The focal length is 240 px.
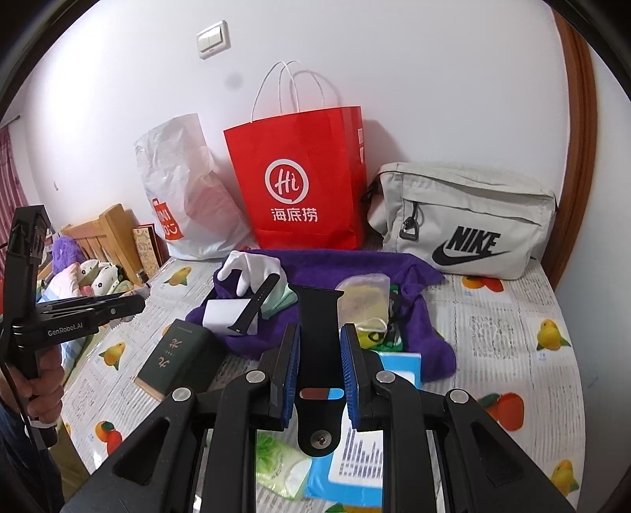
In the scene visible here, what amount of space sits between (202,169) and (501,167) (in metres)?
0.61

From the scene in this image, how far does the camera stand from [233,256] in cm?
38.6

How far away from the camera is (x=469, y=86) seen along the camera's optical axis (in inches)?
11.56

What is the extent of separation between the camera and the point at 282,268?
443mm

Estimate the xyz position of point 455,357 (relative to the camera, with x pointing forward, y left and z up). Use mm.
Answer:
(270, -178, -117)

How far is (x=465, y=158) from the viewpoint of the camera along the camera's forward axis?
38.8 cm

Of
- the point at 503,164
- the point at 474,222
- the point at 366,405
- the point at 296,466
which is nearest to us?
the point at 366,405

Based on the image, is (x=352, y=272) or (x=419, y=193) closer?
(x=419, y=193)

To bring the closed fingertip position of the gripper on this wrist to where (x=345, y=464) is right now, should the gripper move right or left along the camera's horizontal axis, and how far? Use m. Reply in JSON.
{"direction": "right", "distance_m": 0.019}

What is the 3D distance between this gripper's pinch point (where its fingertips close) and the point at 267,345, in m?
0.19

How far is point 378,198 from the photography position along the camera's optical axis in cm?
43.1

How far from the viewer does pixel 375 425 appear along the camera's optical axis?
64mm

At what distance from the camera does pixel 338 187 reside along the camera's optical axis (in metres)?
0.38

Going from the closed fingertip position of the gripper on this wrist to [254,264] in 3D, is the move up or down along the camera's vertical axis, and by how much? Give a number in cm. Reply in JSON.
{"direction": "up", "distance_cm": 4.3}

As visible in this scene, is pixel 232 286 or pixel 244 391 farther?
pixel 232 286

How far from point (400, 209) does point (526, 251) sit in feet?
0.81

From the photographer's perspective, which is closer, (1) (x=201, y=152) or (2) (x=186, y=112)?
(1) (x=201, y=152)

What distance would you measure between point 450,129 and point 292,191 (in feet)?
1.10

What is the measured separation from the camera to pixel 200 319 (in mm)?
341

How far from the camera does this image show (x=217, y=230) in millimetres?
474

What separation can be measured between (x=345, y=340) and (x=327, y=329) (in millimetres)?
16

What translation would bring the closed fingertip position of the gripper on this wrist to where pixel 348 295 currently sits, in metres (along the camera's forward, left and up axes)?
(0.210, -0.038, -0.001)

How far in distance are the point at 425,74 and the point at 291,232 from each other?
415 millimetres

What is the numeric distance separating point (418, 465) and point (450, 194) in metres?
0.38

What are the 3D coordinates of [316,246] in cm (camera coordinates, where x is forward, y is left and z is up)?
(47.0, 0.9, 4.4)

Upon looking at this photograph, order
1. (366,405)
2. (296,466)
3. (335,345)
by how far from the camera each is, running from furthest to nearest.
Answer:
1. (296,466)
2. (335,345)
3. (366,405)

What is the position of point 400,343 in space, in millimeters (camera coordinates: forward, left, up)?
(283, -99, -93)
